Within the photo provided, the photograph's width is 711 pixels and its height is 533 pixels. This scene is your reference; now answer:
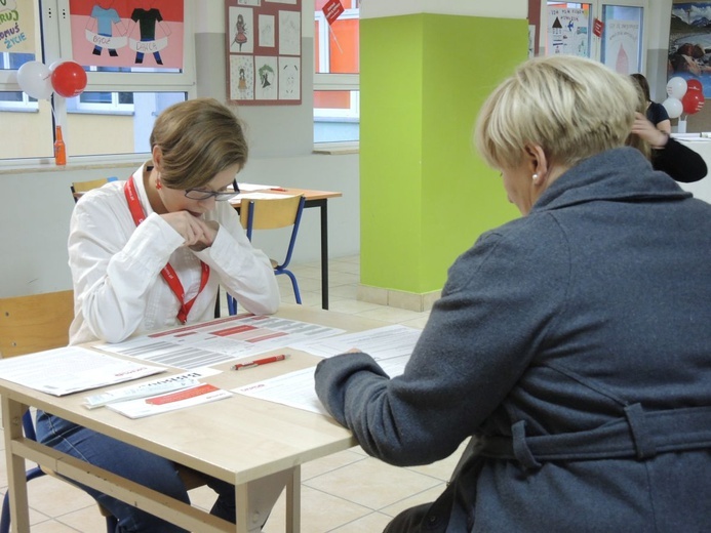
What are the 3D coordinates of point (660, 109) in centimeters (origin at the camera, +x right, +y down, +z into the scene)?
(136, -70, 427)

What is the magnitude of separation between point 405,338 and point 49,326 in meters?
0.87

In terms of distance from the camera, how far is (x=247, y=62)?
664 cm

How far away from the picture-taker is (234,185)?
7.90ft

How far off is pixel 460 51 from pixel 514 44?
0.48 m

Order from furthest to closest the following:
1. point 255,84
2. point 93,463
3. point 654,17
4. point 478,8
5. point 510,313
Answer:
1. point 654,17
2. point 255,84
3. point 478,8
4. point 93,463
5. point 510,313

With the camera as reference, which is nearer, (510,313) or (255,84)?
(510,313)

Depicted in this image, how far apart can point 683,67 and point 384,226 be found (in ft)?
19.7

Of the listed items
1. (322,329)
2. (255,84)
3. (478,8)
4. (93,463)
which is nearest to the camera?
(93,463)

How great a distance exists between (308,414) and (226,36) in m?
5.32

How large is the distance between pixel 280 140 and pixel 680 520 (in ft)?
19.6

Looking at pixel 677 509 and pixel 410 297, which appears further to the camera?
pixel 410 297

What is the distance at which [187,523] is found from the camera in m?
1.59

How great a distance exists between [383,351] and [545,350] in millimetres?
714

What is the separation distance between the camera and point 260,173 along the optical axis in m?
6.75

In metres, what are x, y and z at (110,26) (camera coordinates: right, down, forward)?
(-1.52, -1.49, 5.93)

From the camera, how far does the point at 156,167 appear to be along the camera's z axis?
2.19 m

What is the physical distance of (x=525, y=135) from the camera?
134 cm

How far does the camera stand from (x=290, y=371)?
1808mm

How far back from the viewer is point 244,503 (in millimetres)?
1429

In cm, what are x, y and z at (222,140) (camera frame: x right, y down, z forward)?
(-30, -28, 212)

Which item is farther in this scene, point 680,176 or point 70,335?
point 680,176

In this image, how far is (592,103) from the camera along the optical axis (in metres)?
1.32
